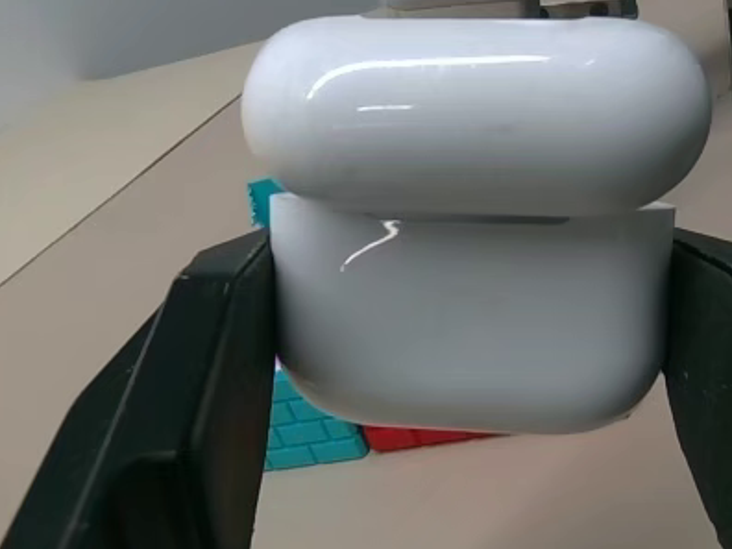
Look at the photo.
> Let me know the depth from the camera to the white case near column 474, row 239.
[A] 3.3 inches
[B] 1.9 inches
A
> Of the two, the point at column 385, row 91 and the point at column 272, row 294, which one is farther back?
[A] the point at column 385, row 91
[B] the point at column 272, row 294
B
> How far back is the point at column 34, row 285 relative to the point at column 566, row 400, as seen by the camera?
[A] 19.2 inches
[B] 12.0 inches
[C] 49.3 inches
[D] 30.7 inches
B
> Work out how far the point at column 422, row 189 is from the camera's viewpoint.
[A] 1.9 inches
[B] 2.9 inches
B
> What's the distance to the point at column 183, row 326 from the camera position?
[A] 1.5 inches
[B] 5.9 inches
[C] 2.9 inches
C
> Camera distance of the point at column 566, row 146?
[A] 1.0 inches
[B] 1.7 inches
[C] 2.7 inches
C
